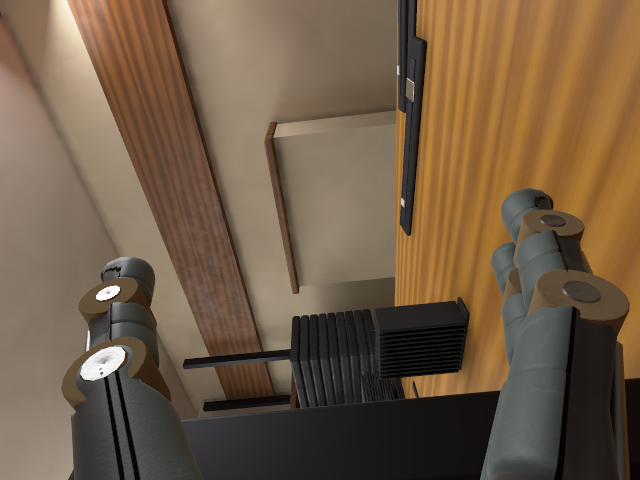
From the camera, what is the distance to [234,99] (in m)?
1.823

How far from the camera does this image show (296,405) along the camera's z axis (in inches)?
86.78

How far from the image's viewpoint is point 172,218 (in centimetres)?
209.6

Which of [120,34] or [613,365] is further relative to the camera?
[120,34]

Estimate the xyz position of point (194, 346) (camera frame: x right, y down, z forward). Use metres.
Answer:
(-0.976, 0.828, 2.771)

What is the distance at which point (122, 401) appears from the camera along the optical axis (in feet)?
0.220

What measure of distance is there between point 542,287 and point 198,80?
6.528ft

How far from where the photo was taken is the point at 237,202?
213.1 centimetres

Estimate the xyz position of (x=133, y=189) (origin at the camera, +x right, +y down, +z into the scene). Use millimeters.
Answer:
(-1082, -293, 2067)

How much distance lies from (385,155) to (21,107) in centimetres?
172.1

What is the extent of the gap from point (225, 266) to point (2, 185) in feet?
3.761

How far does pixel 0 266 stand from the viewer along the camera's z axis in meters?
1.471

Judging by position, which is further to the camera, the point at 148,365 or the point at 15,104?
the point at 15,104

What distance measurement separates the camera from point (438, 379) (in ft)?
2.440

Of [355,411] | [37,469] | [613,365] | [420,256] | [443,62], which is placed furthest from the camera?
[37,469]

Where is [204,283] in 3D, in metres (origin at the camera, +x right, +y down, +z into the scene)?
(-0.765, 0.288, 2.359)

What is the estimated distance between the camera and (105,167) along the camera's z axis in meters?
1.993

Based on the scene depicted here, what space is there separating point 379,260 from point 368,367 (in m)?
0.590

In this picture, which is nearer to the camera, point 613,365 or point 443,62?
point 613,365

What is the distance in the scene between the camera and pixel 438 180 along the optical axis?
60.8 cm

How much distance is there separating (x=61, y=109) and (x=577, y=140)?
2.252m

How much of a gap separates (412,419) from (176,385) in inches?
124.84

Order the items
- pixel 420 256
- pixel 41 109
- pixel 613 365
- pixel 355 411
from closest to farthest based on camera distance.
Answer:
pixel 613 365 → pixel 355 411 → pixel 420 256 → pixel 41 109
